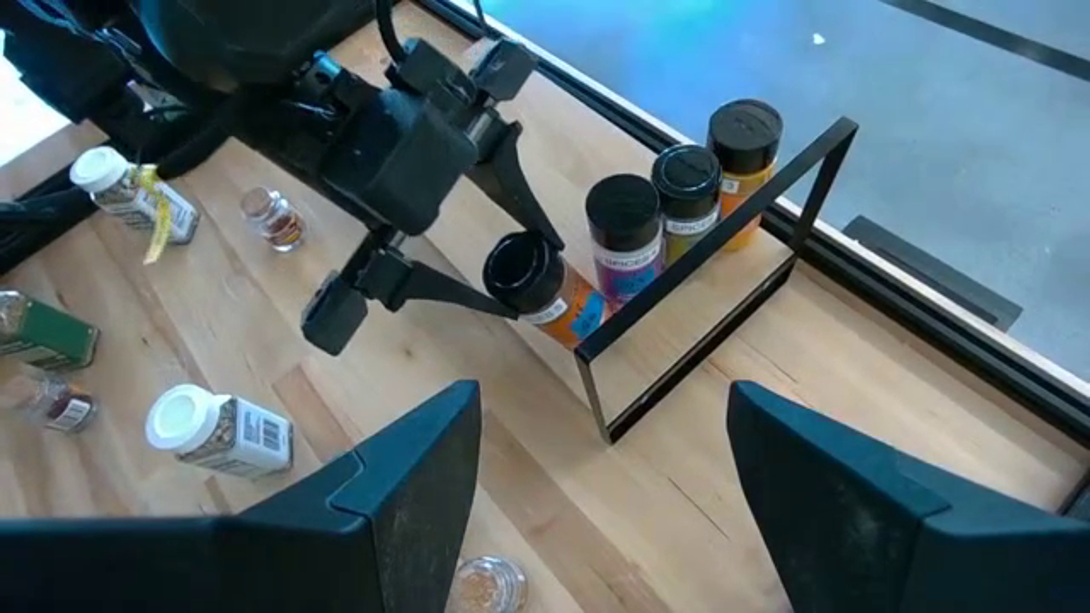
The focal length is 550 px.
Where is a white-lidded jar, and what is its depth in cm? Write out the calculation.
Position in the image: (225, 435)
Opposite edges: (151, 412), (291, 453)
Apparent size = √((291 - 151)² + (453 - 412)²) = 146 px
True size ≈ 10.8 cm
Distance = focal length × true size / apparent size = 550 × 10.8 / 146 = 40.7 cm
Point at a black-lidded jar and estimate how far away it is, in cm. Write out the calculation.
Position in the image: (687, 171)
Opposite edges: (661, 205), (719, 205)
Apparent size = 719 - 661 = 58 px
True size ≈ 3.6 cm
Distance = focal length × true size / apparent size = 550 × 3.6 / 58 = 34.1 cm
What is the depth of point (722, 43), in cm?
172.4
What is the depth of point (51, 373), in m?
0.541
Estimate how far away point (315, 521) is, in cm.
5.6
